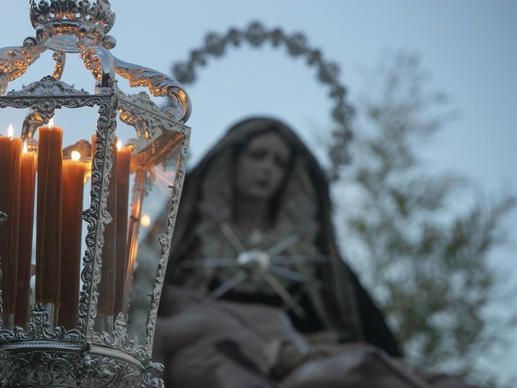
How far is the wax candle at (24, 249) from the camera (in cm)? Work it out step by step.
Edge pixels: (29, 151), (21, 326)
True size ≈ 27.8 cm
Size in pixels = √((29 - 21)² + (326 - 151)²) = 175 px
Focal length ≈ 2840 px
Distance from the camera = focal length × true size / size in pixels = 2840 × 27.8 / 175 = 451.2 cm
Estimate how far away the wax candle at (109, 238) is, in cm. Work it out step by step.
Edge pixels: (114, 138), (105, 317)
True size ≈ 28.6 cm
Size in pixels = √((114 - 105)² + (317 - 138)²) = 179 px
Distance from the camera = focal length × true size / size in pixels = 2840 × 28.6 / 179 = 453.8 cm
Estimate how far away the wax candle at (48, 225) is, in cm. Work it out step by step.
Edge pixels: (55, 127), (51, 323)
True size ≈ 30.9 cm
Size in pixels = √((55 - 51)² + (323 - 127)²) = 196 px
Distance from the camera = focal length × true size / size in pixels = 2840 × 30.9 / 196 = 447.7 cm
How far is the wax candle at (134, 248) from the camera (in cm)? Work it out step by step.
Edge pixels: (141, 170), (125, 309)
True size ≈ 22.8 cm
Size in pixels = √((141 - 125)² + (309 - 170)²) = 140 px
Distance from the camera = focal length × true size / size in pixels = 2840 × 22.8 / 140 = 462.5 cm
